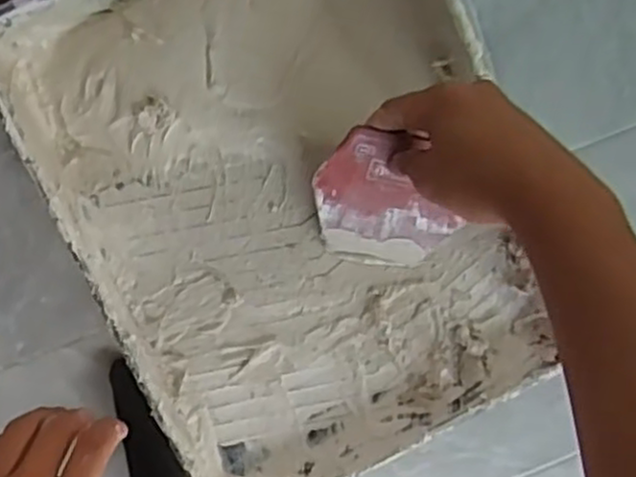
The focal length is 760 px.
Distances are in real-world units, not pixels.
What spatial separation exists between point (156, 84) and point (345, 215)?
0.148 meters

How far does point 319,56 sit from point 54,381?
2.097ft

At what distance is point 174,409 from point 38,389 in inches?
20.67

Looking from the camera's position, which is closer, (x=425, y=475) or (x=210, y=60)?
(x=210, y=60)

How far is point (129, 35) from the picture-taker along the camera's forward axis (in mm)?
475

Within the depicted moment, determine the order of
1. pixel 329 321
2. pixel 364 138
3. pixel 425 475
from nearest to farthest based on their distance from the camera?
pixel 364 138
pixel 329 321
pixel 425 475

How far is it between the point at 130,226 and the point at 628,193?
0.757 metres

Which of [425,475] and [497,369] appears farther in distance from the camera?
[425,475]

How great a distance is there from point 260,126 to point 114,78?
99 millimetres

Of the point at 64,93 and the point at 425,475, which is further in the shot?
the point at 425,475

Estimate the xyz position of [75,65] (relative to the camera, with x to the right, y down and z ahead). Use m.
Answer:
(-0.156, -0.111, 0.474)

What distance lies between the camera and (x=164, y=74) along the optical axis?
18.83 inches

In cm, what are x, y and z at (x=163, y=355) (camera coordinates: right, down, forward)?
(-10.2, 7.7, 49.0)

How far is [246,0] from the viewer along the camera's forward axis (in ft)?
1.578

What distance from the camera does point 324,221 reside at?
489 mm

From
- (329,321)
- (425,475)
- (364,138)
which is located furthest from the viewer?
(425,475)

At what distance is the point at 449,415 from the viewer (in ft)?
1.652

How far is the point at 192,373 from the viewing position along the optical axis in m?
0.495

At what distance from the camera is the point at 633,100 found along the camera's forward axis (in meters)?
1.017

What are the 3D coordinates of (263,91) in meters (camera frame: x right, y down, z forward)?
(-0.036, -0.095, 0.488)

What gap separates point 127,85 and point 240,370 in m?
0.201

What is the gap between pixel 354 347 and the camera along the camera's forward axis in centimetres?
51.3

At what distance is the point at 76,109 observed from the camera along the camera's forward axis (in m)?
0.477
